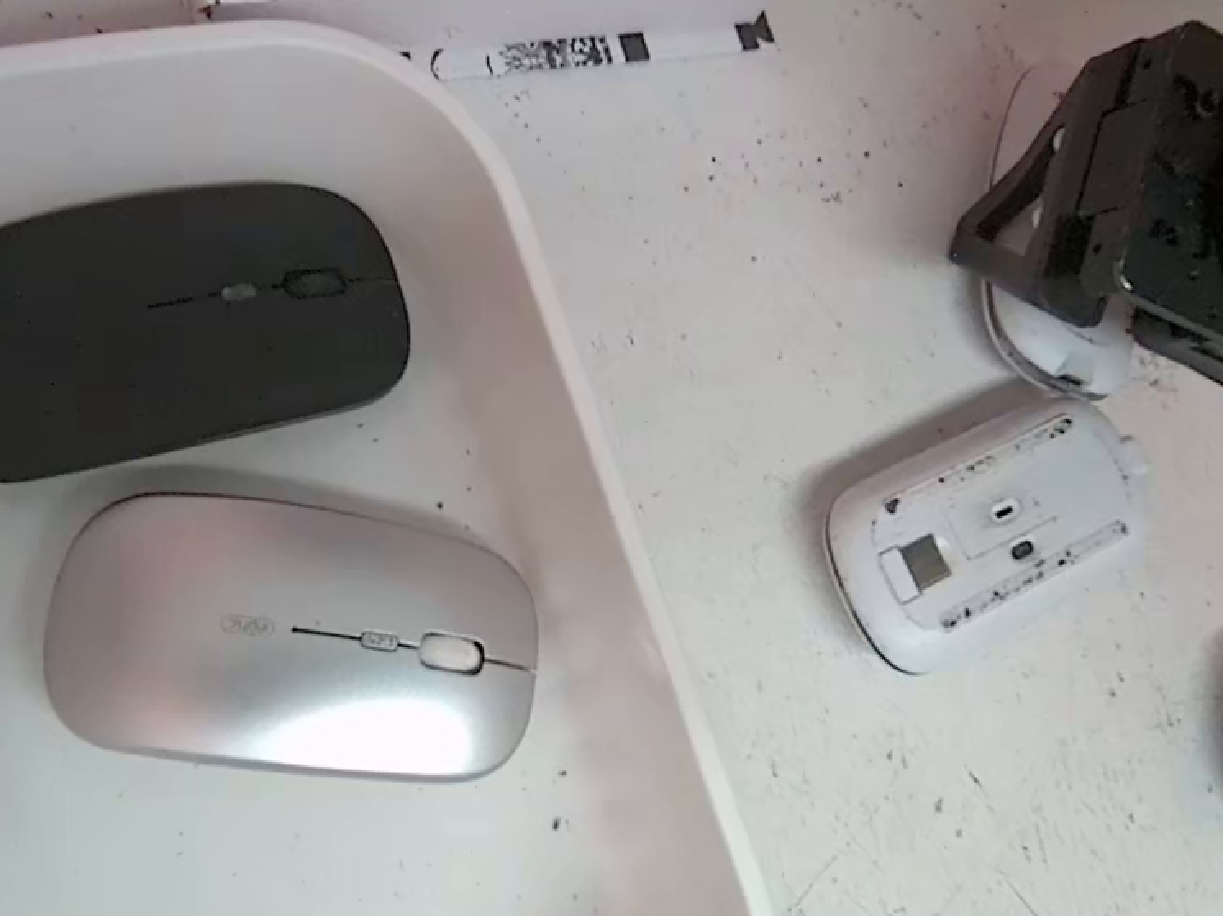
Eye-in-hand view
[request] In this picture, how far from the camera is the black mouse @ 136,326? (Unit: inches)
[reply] 10.1
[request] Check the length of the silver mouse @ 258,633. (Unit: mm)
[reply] 109
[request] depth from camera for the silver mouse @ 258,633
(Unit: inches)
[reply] 9.7
